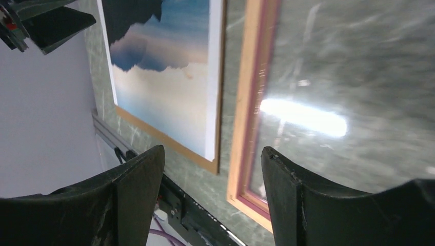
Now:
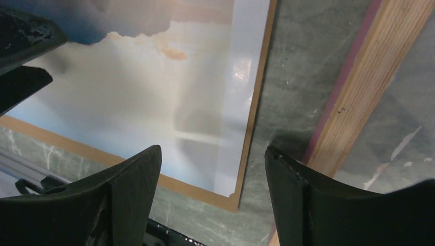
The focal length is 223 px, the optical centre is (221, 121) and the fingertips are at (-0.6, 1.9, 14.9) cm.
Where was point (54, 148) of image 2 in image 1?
[136, 129]
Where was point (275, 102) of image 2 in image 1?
[229, 102]
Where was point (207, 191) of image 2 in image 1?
[203, 159]
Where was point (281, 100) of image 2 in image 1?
[230, 101]
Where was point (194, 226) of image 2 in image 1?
[198, 190]
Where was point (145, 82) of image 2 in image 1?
[179, 89]
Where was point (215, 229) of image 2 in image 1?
[208, 193]
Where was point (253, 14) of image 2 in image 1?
[215, 60]
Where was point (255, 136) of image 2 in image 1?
[222, 122]
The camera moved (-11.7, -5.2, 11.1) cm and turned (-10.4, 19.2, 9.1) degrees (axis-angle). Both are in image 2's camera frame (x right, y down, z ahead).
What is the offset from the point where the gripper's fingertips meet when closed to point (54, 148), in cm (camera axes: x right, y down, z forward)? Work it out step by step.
In image 1: (136, 129)
Lens distortion: small
Without the rotation = (136, 129) rotated by (10.4, -19.2, -9.1) degrees = (32, 109)
Disparity in y = 109 - 148 = -39 px
Pixels from centre = 109 - 121 = -12 px
Depth = (focal length · move down - pixels from centre · move ahead) / disparity = (223 · (-5.2) - (-12) · 11.1) / (-39) = (-1159.6 - (-133.2)) / (-39) = -1026.4 / (-39) = 26.3 cm
Right of the camera ≈ -20.0 cm
Down from the camera ≈ 3.2 cm
From the fingertips = (right, down, depth) - fingertips = (-20.0, 3.2, 26.3) - (-0.6, 1.9, 14.9) = (-19.4, 1.3, 11.4) cm
Between the fingers? no
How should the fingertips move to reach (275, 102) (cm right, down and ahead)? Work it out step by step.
In image 1: (229, 102)
Lens distortion: small
Without the rotation = (229, 102) rotated by (10.4, -19.2, -9.1) degrees = (144, 63)
Disparity in x = 144 - 275 = -131 px
Pixels from centre = 144 - 221 = -77 px
Depth = (focal length · move right - pixels from centre · move ahead) / disparity = (223 · (-11.7) - (-77) · 11.1) / (-131) = (-2609.1 - (-854.7)) / (-131) = -1754.4 / (-131) = 13.4 cm
Right of the camera = (x - centre x) · depth / focal length = (275 - 221) · 13.4 / 223 = 3.2 cm
Down from the camera = (y - centre y) · depth / focal length = (102 - 121) · 13.4 / 223 = -1.1 cm
From the fingertips = (right, down, depth) - fingertips = (3.2, -1.1, 13.4) - (-0.6, 1.9, 14.9) = (3.8, -3.0, -1.5) cm
Between the fingers? no
